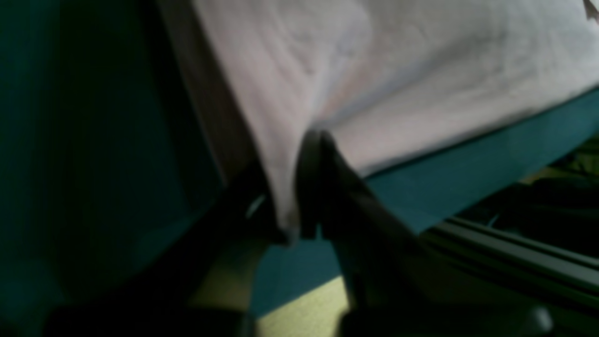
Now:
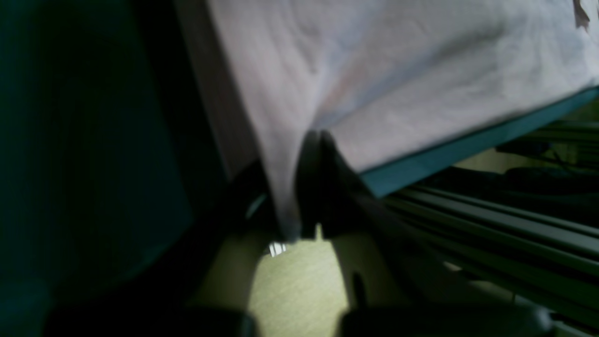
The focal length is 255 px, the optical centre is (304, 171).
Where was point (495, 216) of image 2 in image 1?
[509, 253]
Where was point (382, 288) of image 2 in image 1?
on the gripper
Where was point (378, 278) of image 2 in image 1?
on the gripper
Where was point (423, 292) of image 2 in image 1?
on the gripper
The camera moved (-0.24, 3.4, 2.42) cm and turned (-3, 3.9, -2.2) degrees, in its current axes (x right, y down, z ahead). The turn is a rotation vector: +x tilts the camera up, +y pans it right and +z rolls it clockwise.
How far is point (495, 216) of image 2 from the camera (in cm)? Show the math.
In image 1: (509, 253)
Lens distortion: small
Corrected for the turn = (509, 253) rotated by (3, -3.9, 2.2) degrees = (476, 242)
Disparity in y = 242 - 216 = 26 px
Pixels from centre = 242 - 171 = 71 px
Depth = (focal length · move down - pixels from centre · move ahead) / disparity = (255 · 3.4 - 71 · 2.42) / 26 = (867 - 171.82) / 26 = 695.18 / 26 = 26.7 cm
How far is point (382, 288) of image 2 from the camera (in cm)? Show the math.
In image 1: it moves with the camera, so can't triangulate
Estimated depth ≈ 6.1 cm
